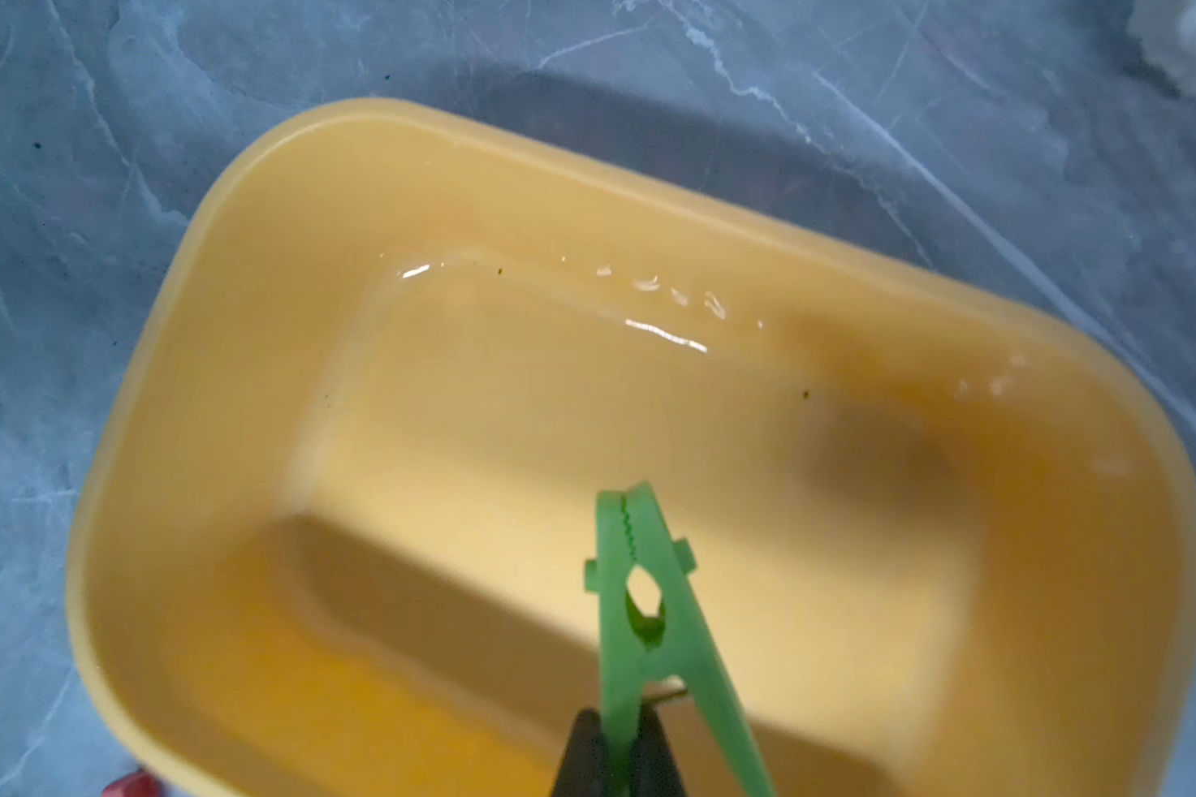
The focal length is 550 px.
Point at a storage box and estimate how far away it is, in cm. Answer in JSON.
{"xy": [170, 307], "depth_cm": 12.9}
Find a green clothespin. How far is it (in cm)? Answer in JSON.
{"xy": [649, 629], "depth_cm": 8.6}
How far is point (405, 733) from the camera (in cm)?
15.6
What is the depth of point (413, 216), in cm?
17.8
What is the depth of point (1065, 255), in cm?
17.8
